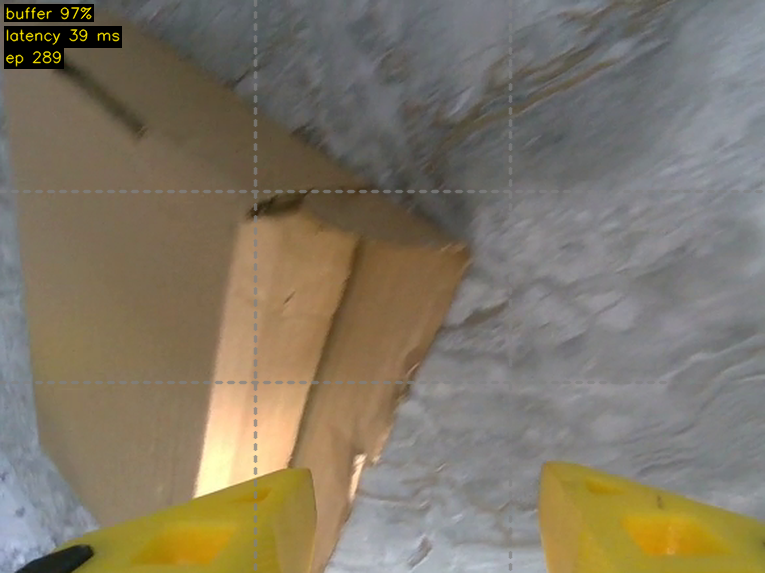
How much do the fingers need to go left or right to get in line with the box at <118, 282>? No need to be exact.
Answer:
0.12 m left
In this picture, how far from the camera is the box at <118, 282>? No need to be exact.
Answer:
0.20 m
